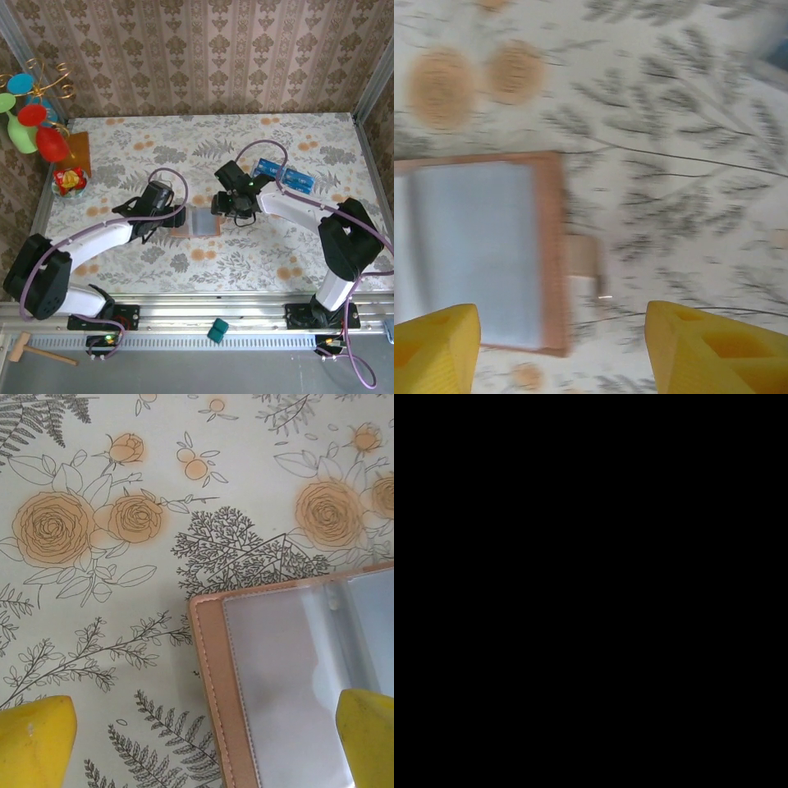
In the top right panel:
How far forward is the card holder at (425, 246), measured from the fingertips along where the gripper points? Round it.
about 9 centimetres
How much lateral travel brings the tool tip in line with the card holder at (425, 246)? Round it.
8 centimetres to the left
